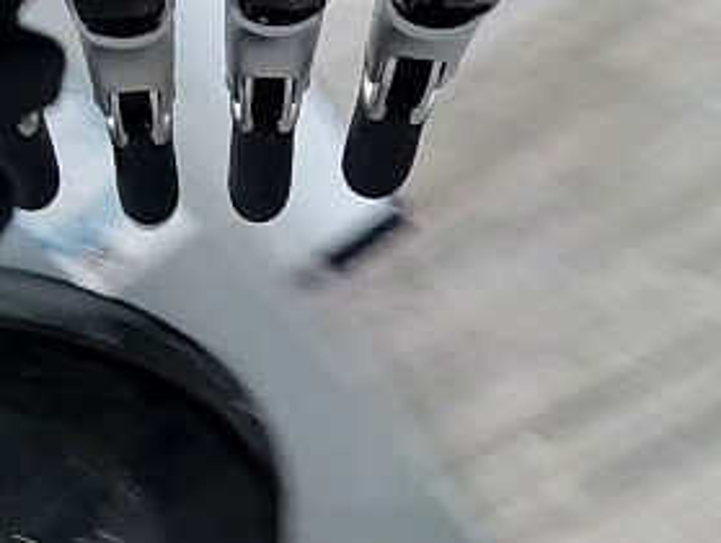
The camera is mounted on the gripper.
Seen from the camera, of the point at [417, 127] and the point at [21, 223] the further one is the point at [21, 223].
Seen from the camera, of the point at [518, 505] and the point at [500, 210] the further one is the point at [500, 210].
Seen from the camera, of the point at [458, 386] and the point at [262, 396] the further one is the point at [458, 386].
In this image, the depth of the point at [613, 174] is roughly forty-one inches.
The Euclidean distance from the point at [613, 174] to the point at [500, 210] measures five inches.
